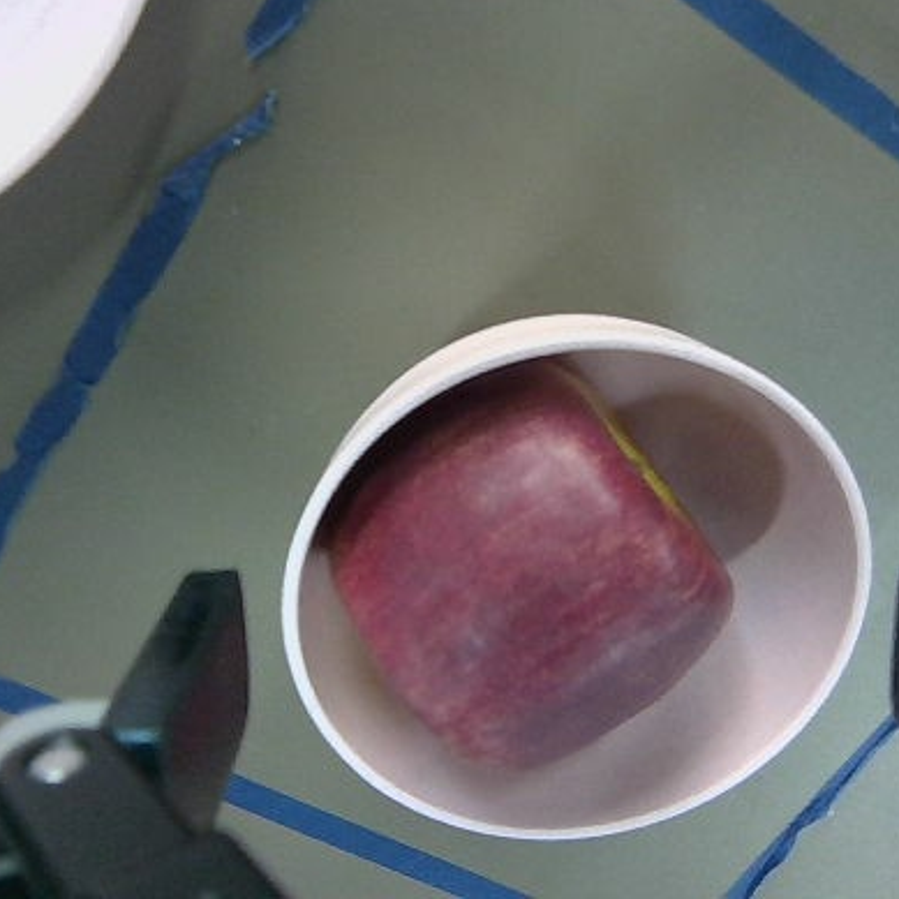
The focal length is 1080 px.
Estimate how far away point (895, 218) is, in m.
0.250
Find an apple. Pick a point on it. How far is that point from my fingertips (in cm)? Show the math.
Where the fingertips would meet: at (565, 602), depth ≈ 15.9 cm
Apple: at (528, 581), depth ≈ 20.6 cm
Forward = object depth - fingertip depth = 20.6 - 15.9 = 4.7 cm
Right of the fingertips ≈ -0.4 cm
Down from the fingertips ≈ 0.7 cm
Straight-line distance = sqrt(forward^2 + right^2 + down^2) = sqrt(4.7^2 + (-0.4)^2 + 0.7^2) = 4.8 cm
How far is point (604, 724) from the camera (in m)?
0.218
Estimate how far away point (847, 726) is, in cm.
30.4
